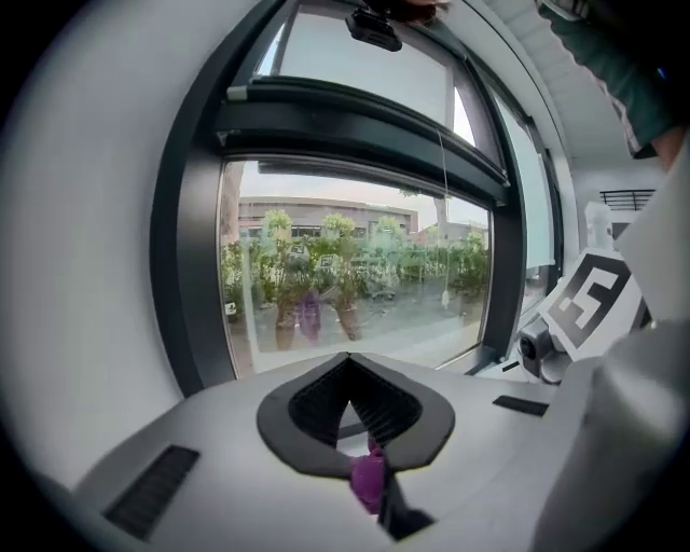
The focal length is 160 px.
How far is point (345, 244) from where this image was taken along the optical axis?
349 mm

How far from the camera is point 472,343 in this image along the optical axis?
547 mm

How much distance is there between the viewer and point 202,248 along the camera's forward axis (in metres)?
0.186

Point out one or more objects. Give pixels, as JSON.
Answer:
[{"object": "glass", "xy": [356, 280]}, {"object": "cloth", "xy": [369, 481]}]

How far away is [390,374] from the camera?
0.076 metres

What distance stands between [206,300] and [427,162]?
46.9 centimetres

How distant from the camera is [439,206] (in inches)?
16.58

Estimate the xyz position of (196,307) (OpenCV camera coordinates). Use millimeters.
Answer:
(-195, 43, 168)

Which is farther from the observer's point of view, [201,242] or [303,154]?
[303,154]

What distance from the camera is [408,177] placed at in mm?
341

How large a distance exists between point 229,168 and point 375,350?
53.6cm

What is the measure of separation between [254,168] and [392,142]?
26.8 cm

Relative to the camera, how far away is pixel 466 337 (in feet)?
1.745

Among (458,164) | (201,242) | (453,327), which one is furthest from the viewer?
(453,327)

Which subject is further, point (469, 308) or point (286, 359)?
point (469, 308)

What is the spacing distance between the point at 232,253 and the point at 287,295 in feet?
0.448

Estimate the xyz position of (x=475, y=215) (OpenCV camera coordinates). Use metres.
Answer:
(0.475, -0.219, 0.483)

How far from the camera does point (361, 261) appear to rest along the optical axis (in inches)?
14.45
